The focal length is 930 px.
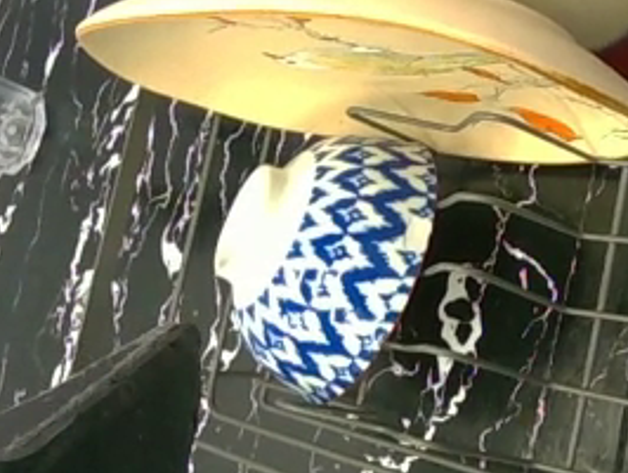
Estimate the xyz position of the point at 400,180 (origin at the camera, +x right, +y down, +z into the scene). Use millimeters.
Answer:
(34, -21, 353)

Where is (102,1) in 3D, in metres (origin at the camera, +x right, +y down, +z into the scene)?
(-0.150, -0.170, 0.696)

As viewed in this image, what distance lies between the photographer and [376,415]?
1.434 ft

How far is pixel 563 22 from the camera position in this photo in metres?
0.35

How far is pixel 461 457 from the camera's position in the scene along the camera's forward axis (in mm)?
399

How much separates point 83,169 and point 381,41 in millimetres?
400

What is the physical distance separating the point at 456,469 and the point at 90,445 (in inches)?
12.22

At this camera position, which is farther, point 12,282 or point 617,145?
point 12,282

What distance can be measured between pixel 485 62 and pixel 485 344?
14.0 cm

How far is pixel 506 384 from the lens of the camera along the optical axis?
39.1cm

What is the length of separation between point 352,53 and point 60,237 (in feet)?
1.28

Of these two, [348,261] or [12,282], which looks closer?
[348,261]

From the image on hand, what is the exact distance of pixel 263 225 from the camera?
36.2 cm

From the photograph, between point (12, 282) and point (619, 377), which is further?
point (12, 282)

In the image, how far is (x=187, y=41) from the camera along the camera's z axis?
0.32 m

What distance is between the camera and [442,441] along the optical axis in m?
0.41

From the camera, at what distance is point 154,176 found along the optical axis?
0.60 m

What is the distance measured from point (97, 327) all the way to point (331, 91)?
0.30 metres

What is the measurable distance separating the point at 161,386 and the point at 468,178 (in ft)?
1.01

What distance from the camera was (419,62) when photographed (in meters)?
0.33

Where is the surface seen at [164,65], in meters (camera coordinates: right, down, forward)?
(-0.051, -0.060, 0.336)
